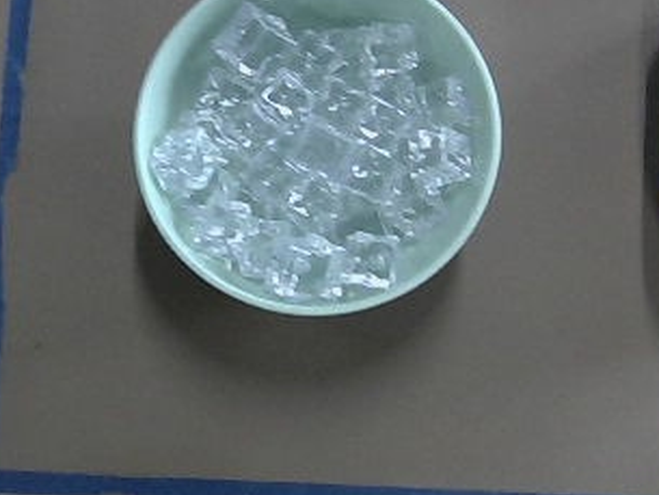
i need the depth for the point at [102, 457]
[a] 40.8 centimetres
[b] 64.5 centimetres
a
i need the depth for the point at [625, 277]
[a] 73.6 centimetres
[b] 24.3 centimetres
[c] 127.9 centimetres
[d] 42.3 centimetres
d
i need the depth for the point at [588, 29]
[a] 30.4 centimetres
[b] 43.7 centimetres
b
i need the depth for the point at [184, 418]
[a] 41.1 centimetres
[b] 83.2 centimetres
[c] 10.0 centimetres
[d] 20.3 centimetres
a
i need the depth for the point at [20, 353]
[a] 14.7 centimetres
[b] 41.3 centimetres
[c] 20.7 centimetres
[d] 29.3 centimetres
b
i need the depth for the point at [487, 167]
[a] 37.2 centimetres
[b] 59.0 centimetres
a
